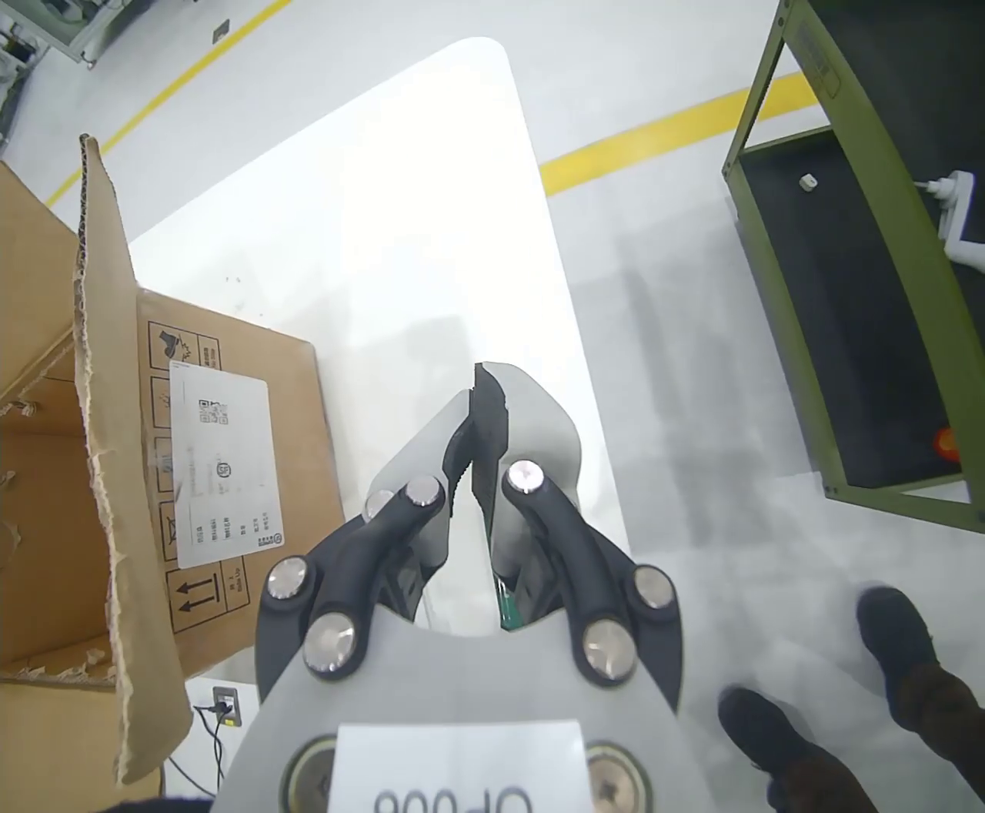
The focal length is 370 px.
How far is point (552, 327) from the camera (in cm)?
28.8
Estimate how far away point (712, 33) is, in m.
0.888
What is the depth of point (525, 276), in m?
0.302
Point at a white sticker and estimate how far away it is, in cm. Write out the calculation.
Pixel: (227, 500)
Opposite edges: (218, 370), (231, 557)
Size in the image = √((231 - 218)² + (557 - 370)²) = 187 px
Real size ≈ 12.1 cm
Depth = focal length · real size / size in the image = 370 · 12.1 / 187 = 23.9 cm
